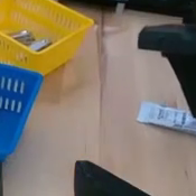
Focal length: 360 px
Measure the straight-line distance from the spot at pixel (x=189, y=150) to the tube at (x=187, y=121). Reply in plain English.

The direct distance between the spot at pixel (x=189, y=150) and the tube at (x=187, y=121) works out to 4 centimetres.

Depth order question: does the spot at pixel (x=8, y=168) come after the tube at (x=187, y=121) going away from the camera? (Y/N)

N

Give me the difference in range between the spot at pixel (x=189, y=150) and the spot at pixel (x=66, y=194), the first being farther. Reply in plain English.

From the camera, the spot at pixel (x=189, y=150) is more distant than the spot at pixel (x=66, y=194) by 8 centimetres.

How far is the spot at pixel (x=192, y=104) from where the picture was taken? Reply in plain English.

Relative to the camera, the spot at pixel (x=192, y=104) sits at a depth of 40 centimetres.

